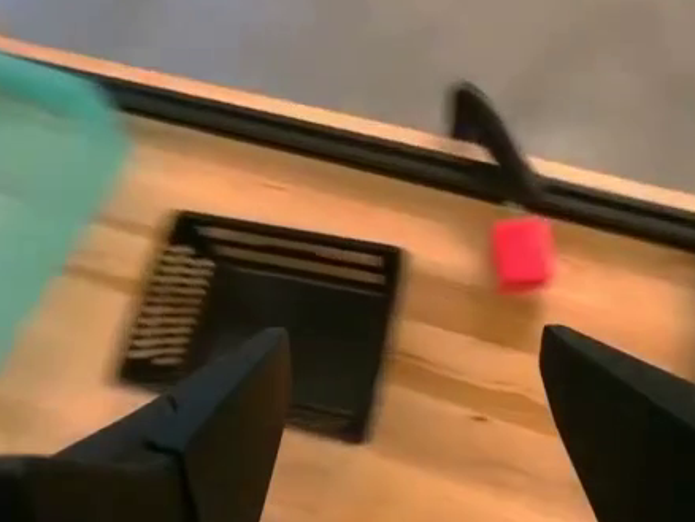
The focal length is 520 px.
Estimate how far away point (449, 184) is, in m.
0.361
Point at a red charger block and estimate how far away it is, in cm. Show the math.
Pixel: (522, 238)
Edge pixels: (518, 218), (528, 289)
Size in the image = √((528 - 518)² + (289 - 218)²) = 72 px
Physical size ≈ 4.5 cm
Depth = focal length × physical size / size in the image = 520 × 4.5 / 72 = 32.5 cm
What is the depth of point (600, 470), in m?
0.084
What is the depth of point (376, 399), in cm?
31.9
